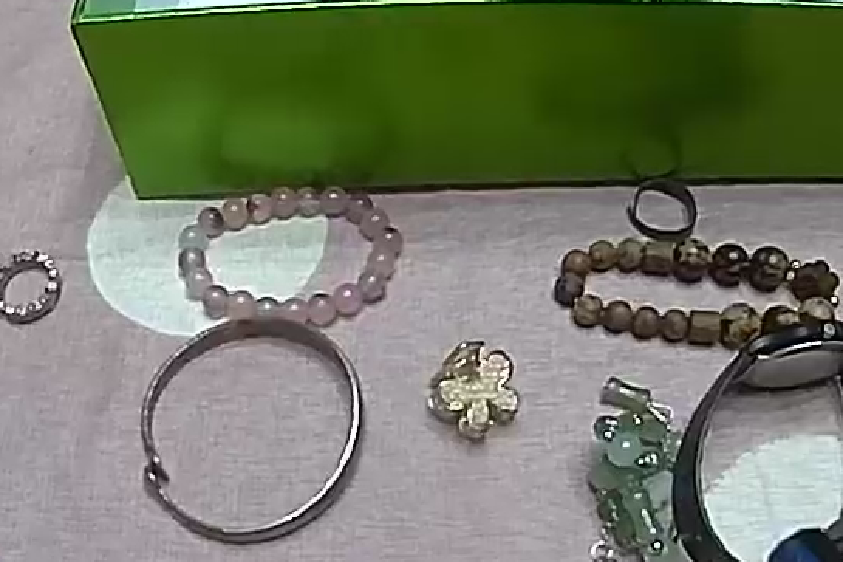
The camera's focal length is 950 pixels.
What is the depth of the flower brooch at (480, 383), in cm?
24.0
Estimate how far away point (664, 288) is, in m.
0.262
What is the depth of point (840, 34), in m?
0.227
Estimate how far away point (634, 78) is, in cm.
24.4
